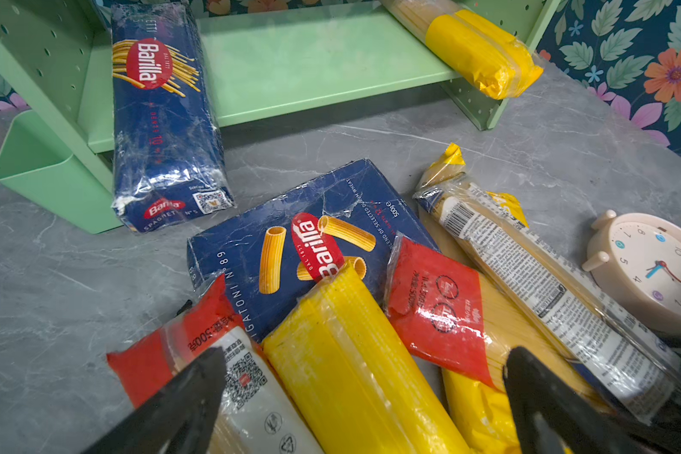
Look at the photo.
Tool tip moves 8 in along its heading. Still short of the yellow bag at (474, 46) afterwards?
Options: No | Yes
Yes
up or down in the cam view to aim at the yellow bag at (474, 46)
Options: up | down
up
The dark blue spaghetti box at (168, 157) closer than 12 in to the fingertips?
Options: Yes | No
Yes
Does the yellow bag at (474, 46) lie left or right of the jaws?
Options: right | left
right
